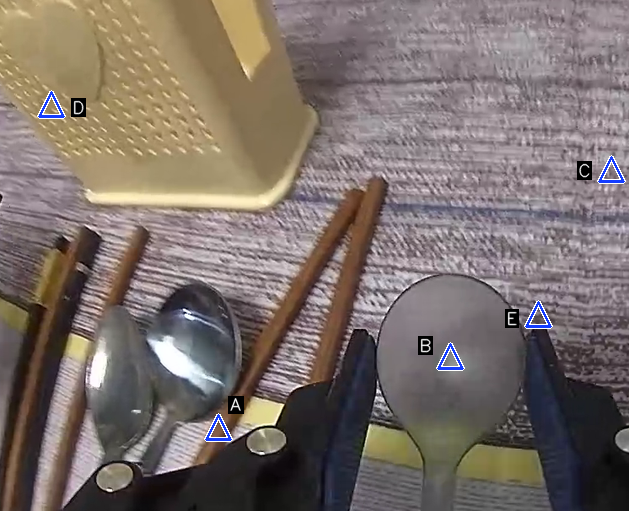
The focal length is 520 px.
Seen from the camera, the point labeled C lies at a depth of 0.176 m.
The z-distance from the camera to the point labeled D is 0.210 m.
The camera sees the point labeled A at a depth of 0.173 m.
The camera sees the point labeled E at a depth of 0.157 m.
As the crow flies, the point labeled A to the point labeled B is 0.095 m.
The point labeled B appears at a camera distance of 0.113 m.
